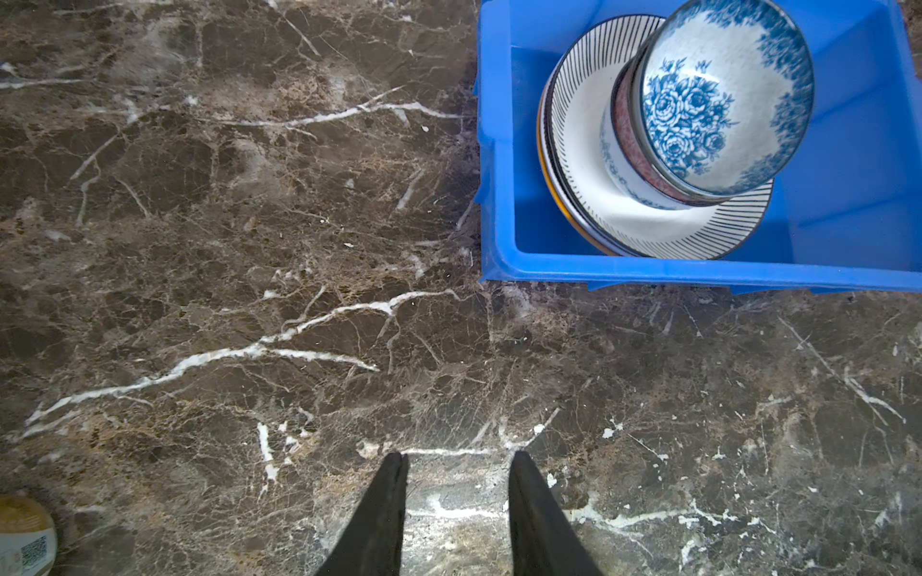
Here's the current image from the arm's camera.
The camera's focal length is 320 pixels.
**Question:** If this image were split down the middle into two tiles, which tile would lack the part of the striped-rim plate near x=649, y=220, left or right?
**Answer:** left

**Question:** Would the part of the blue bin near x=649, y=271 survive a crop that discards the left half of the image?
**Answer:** yes

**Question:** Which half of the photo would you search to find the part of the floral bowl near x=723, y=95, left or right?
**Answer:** right

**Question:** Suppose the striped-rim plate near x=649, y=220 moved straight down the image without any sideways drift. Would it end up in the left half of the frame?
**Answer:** no

